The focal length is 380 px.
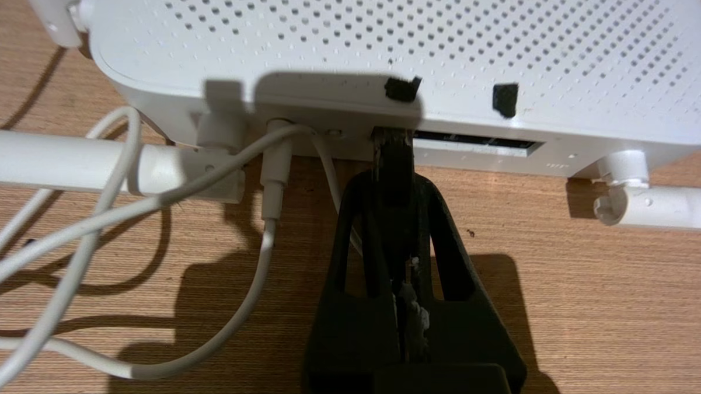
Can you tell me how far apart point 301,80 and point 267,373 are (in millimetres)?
85

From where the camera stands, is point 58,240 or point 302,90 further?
point 302,90

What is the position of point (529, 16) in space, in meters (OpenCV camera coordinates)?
(0.057, -0.058, 0.119)

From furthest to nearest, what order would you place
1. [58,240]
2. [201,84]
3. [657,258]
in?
[657,258]
[201,84]
[58,240]

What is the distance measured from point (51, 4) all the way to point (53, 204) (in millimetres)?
59

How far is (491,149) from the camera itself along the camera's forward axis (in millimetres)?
127

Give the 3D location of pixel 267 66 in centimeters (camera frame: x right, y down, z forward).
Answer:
(-2.3, -3.6, 10.4)

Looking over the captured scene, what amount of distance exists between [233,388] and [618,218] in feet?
0.426

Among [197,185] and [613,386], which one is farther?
[613,386]

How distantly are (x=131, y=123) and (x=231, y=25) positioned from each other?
0.039m

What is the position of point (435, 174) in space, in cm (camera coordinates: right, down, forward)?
(3.2, -0.8, 14.0)

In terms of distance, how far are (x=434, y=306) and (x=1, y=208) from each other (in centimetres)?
13.4

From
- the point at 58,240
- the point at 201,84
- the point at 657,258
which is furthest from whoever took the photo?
the point at 657,258

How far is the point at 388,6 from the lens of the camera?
114 mm

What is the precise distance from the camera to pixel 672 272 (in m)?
0.140

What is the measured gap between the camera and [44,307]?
0.364 feet

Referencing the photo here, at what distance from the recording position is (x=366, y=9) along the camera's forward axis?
113 millimetres

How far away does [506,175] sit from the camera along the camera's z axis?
0.473 feet

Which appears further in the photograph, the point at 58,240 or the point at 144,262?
the point at 144,262

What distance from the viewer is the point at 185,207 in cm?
12.5

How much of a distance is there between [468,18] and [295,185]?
0.253ft

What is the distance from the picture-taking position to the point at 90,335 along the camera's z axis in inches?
4.35

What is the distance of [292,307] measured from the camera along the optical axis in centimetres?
11.8
